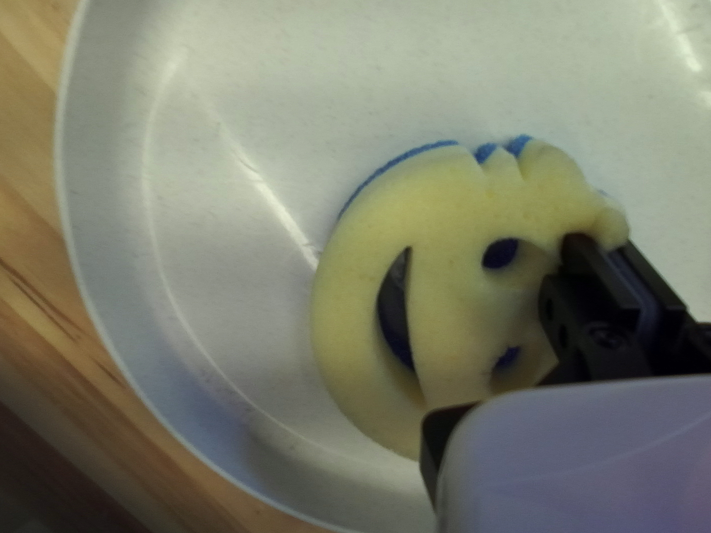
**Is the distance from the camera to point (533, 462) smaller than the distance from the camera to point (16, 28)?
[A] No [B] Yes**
[B] Yes

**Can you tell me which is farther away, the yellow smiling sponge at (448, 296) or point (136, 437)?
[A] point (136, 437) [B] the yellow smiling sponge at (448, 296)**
[A] point (136, 437)

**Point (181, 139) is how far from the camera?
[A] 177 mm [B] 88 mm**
[A] 177 mm

